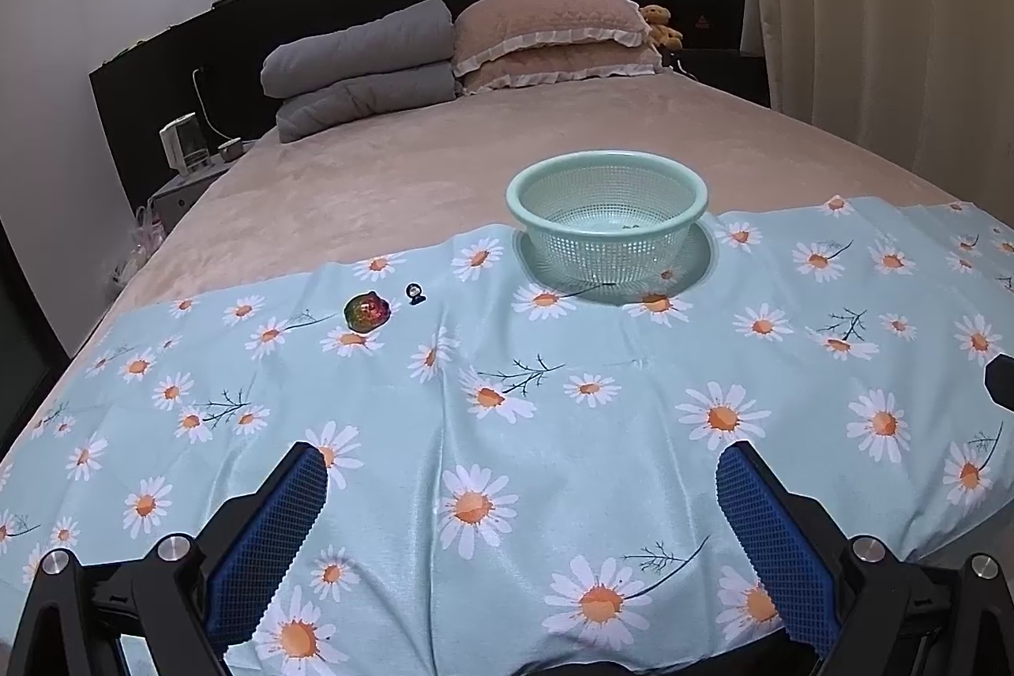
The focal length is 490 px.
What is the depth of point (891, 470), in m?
0.251
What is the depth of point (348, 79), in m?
1.341
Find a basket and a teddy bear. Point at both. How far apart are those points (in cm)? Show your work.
Basket: pixel (610, 217), depth ≈ 58.0 cm
Teddy bear: pixel (671, 43), depth ≈ 161.6 cm
Offset across the image ≈ 103.8 cm
Depth offset = 161.6 − 58.0 = 103.6 cm
Straight-line distance = √(offset across the image² + depth offset²) = √(103.8² + 103.6²) = 146.7 cm
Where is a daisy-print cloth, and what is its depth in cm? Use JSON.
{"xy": [522, 442], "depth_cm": 32.2}
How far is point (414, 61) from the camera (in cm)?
136.0
